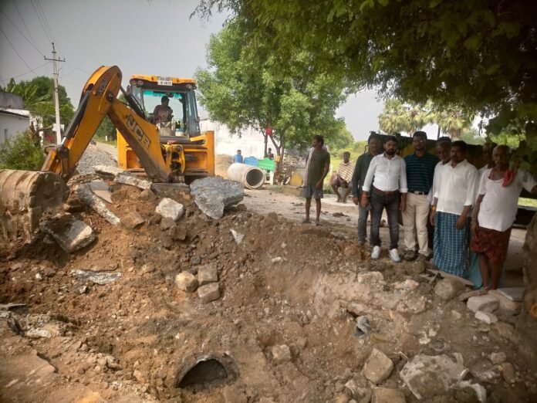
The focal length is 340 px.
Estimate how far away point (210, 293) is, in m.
4.316
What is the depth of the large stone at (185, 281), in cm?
443.0
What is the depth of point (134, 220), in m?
5.051
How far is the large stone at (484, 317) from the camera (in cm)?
323.5
